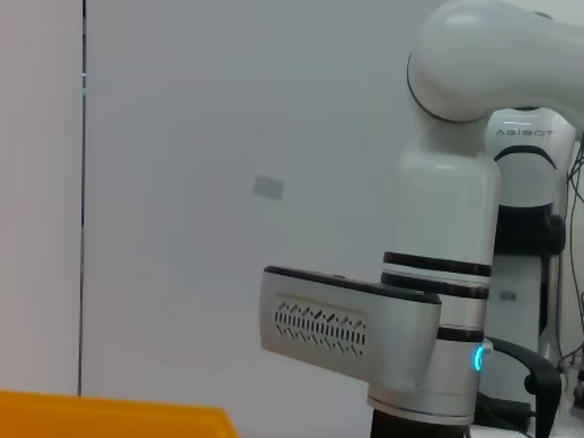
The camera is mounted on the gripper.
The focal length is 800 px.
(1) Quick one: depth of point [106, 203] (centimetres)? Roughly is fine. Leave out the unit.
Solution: 85
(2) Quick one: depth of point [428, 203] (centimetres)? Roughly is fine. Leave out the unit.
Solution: 49
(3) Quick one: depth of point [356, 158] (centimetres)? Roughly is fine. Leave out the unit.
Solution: 81
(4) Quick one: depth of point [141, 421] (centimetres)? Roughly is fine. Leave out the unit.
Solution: 54
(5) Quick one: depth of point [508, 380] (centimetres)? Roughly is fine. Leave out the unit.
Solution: 260
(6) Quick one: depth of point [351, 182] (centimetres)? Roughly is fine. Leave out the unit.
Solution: 81
